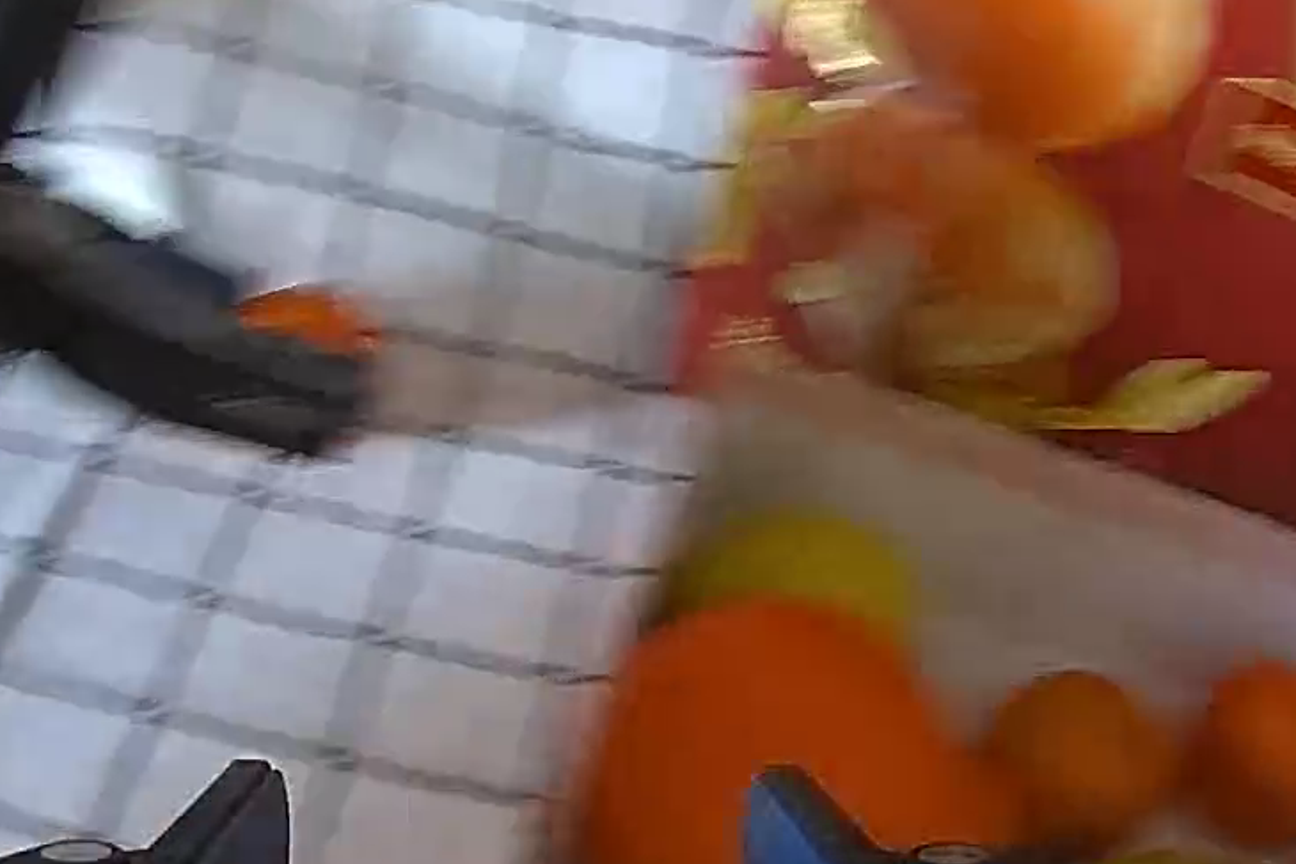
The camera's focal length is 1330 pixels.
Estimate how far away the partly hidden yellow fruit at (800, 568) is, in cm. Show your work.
True span: about 5.3 cm
Opposite edges: (691, 551), (917, 588)
Apparent span = sqrt((917 - 691)^2 + (588 - 551)^2) = 229 px
Distance from the camera = focal length * true span / apparent span = 1330 * 5.3 / 229 = 30.8 cm
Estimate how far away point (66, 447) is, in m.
0.373
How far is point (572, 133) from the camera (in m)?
0.408
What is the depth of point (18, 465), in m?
0.367
